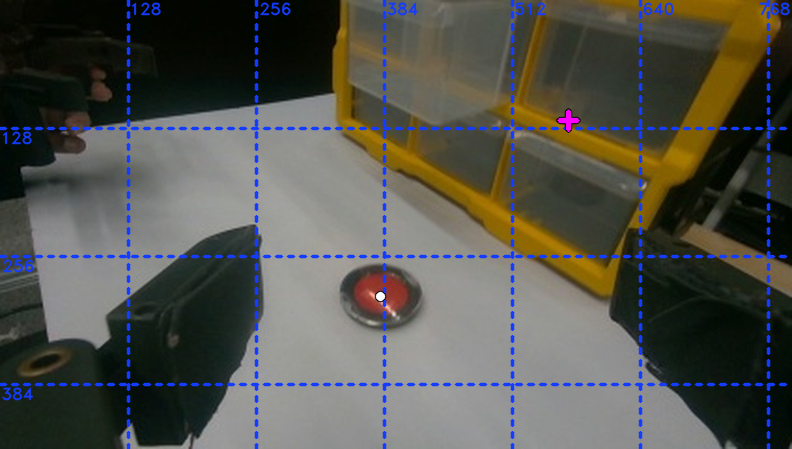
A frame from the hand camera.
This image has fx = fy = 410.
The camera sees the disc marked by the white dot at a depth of 30.0 centimetres.
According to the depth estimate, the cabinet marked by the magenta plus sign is 30.6 centimetres from the camera.
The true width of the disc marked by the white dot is 5.8 centimetres.
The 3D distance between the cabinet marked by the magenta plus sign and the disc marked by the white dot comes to 19.4 centimetres.
